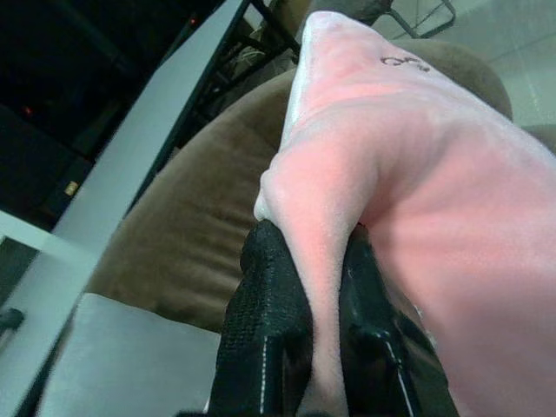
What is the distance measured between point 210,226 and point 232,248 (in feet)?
0.145

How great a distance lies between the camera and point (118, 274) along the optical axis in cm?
50.6

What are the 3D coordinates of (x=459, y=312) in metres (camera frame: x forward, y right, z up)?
(0.097, 0.048, -0.029)

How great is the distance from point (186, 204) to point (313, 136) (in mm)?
456

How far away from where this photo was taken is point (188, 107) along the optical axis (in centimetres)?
82.4

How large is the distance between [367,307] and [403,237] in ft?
0.166

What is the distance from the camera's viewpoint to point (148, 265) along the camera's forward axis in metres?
0.500

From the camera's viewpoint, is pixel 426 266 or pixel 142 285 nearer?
pixel 426 266

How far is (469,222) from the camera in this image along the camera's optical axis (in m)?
0.107

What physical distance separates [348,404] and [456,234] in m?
0.065

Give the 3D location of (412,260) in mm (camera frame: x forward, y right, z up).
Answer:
(104, 38, -16)

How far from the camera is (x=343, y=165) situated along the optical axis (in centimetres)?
8.1

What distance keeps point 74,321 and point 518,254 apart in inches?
16.21

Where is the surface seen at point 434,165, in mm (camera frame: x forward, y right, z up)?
(108, 47, 13)

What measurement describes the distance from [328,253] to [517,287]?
6.5 cm

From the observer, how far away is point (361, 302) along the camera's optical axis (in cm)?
6.0

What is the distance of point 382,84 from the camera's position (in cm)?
13.6

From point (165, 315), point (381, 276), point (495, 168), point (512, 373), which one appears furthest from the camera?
point (165, 315)

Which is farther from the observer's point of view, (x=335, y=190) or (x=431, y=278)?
(x=431, y=278)

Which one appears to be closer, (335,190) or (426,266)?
(335,190)

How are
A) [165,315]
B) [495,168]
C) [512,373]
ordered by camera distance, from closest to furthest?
[512,373]
[495,168]
[165,315]

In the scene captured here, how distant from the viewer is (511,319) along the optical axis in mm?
94

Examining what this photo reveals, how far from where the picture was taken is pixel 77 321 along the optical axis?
1.227 feet
